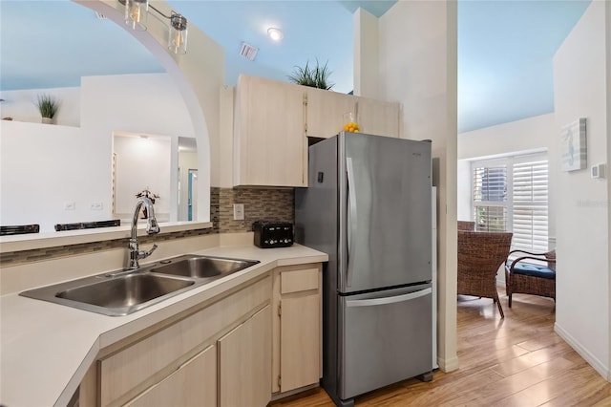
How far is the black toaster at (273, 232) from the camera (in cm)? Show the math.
Endpoints: (253, 234), (293, 234)
True span: about 30.1 cm
Span in pixels = 293 - 253 = 40 px
Focal length: about 280 px
Depth = focal length * true span / span in pixels = 280 * 30.1 / 40 = 210.7 cm
